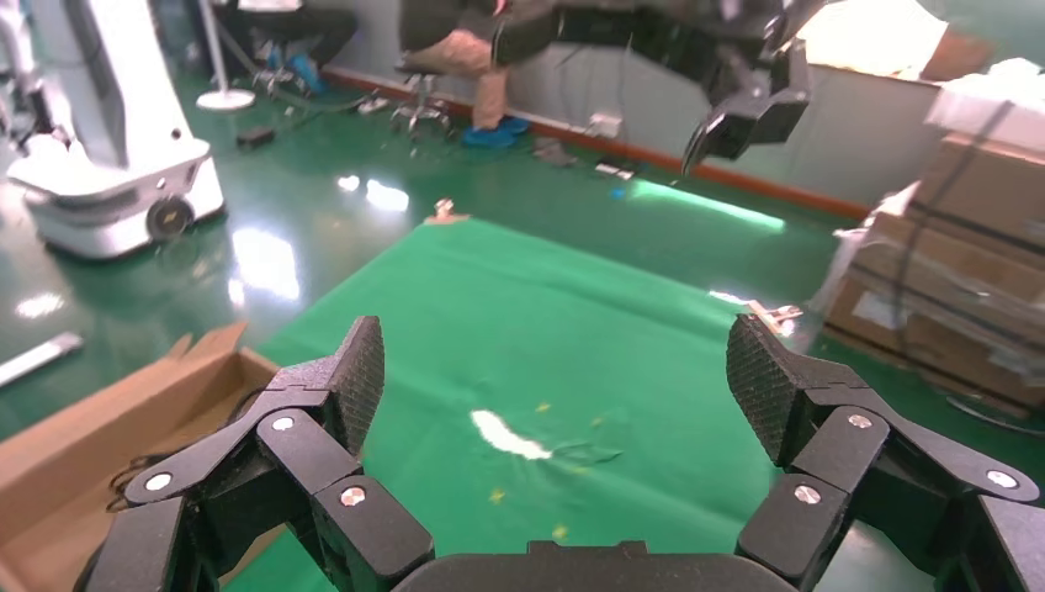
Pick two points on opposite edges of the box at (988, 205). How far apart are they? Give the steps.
Actual span ~ 27.4 cm
Edge pixels: (974, 243), (1012, 147)
Apparent span = sqrt((1012 - 974)**2 + (243 - 147)**2) = 103 px
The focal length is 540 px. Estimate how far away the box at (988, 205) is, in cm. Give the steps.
Distance from the camera = focal length * actual span / apparent span = 540 * 27.4 / 103 = 143.7 cm
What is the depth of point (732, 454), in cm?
58.5
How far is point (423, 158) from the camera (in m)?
3.124
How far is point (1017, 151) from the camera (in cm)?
147.2
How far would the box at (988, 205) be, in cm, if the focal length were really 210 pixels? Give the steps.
Distance from the camera = focal length * actual span / apparent span = 210 * 27.4 / 103 = 55.9 cm
